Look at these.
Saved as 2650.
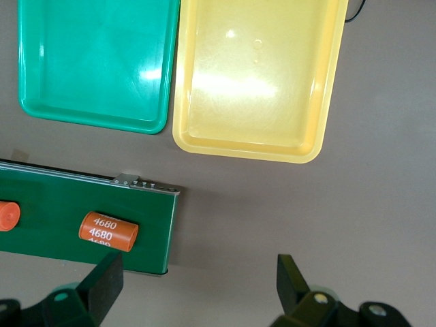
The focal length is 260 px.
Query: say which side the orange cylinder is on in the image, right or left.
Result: left
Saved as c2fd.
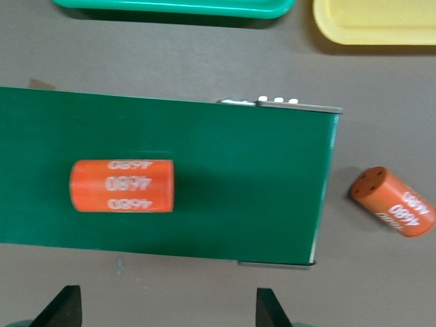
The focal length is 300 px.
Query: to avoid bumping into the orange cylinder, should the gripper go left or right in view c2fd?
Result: left
